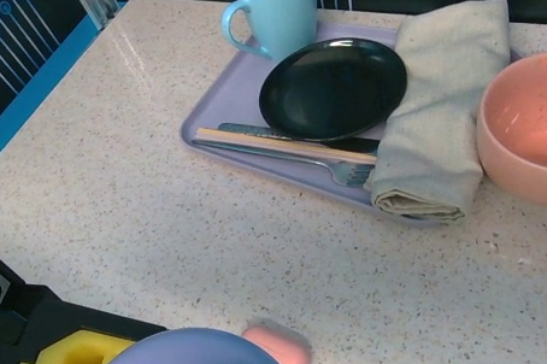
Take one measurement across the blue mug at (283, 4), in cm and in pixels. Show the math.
Real span ~ 9.5 cm
Opposite edges: (230, 4), (316, 4)
Apparent span = 316 - 230 = 86 px
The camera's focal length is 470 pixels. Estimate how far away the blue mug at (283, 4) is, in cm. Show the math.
Distance from the camera = focal length * real span / apparent span = 470 * 9.5 / 86 = 51.9 cm
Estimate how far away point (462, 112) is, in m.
0.402
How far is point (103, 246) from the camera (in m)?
0.505
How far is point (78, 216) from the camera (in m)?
0.539
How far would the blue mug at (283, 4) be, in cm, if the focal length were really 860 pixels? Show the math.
Distance from the camera = focal length * real span / apparent span = 860 * 9.5 / 86 = 95.0 cm
